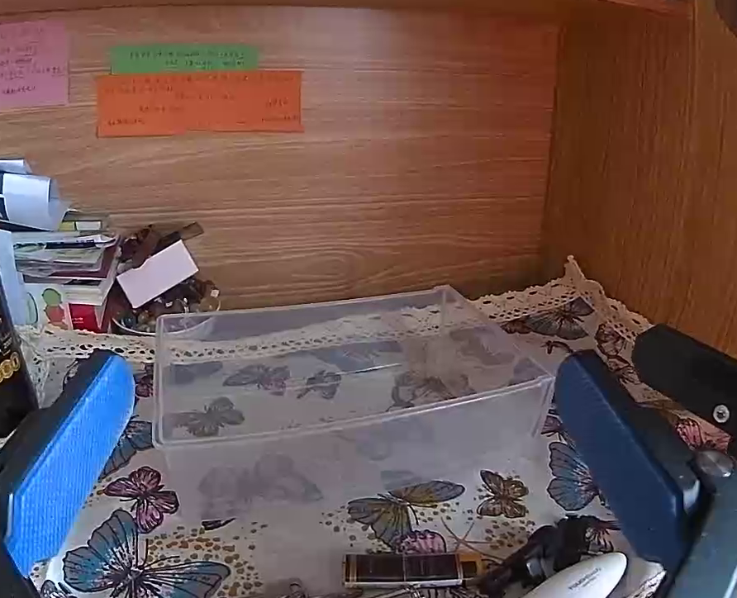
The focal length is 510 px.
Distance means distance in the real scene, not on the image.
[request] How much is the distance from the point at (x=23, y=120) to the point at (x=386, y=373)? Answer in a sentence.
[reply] Measured point to point, the point at (x=23, y=120) and the point at (x=386, y=373) are 16.9 inches apart.
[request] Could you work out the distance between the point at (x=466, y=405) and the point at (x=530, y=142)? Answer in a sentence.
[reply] The Euclidean distance from the point at (x=466, y=405) to the point at (x=530, y=142) measures 15.6 inches.
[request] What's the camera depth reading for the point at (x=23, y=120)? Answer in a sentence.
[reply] The distance from the camera to the point at (x=23, y=120) comes out to 15.4 inches.
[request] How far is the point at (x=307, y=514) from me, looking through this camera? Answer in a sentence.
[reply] By my estimate, the point at (x=307, y=514) is 11.9 inches from the camera.
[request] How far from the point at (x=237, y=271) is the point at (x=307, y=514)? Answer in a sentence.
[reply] The point at (x=307, y=514) and the point at (x=237, y=271) sit about 11.9 inches from each other.
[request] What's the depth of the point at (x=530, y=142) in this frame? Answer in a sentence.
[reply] Seen from the camera, the point at (x=530, y=142) lies at a depth of 22.8 inches.
